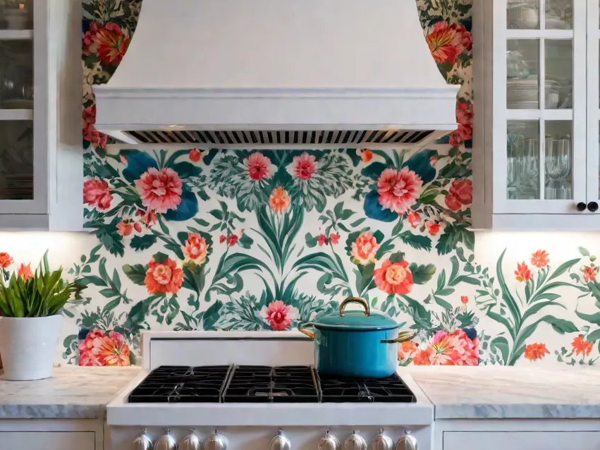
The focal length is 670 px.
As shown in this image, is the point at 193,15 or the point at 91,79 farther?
the point at 91,79

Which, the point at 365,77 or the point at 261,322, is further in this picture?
the point at 261,322

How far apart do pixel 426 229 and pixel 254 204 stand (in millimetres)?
619

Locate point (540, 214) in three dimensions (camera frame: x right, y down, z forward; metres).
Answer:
(0.74, -0.03, 2.05)

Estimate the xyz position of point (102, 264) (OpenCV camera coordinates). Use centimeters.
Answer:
(-70, 14, 237)

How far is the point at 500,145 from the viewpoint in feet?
6.77

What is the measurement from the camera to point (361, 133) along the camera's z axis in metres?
2.12

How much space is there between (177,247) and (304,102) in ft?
2.54

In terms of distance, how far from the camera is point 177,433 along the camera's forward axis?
1745mm

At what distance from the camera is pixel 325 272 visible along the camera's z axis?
7.80 ft

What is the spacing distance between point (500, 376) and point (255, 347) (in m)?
0.82

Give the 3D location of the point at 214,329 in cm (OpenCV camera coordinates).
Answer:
(-30, 37, 237)

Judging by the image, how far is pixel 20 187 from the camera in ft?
6.72

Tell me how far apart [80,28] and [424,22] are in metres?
1.21

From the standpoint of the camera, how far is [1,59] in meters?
2.07

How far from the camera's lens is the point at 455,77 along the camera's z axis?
238cm

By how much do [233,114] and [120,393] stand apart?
2.81ft

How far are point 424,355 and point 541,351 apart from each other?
0.42 m

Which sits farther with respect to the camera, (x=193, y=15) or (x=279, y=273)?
(x=279, y=273)

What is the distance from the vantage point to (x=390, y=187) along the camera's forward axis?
2.37 meters

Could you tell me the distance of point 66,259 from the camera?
7.77ft
